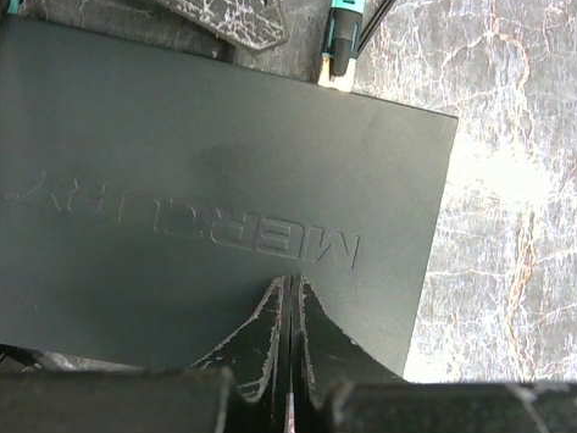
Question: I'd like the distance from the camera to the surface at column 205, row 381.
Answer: Maybe 3.4 cm.

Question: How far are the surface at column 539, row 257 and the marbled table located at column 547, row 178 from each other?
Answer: Looks like 3.1 cm.

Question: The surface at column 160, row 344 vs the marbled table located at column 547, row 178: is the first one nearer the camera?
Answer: Yes

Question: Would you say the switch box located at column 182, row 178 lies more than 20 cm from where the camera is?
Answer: No

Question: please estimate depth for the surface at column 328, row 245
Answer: 15.3 cm from the camera.

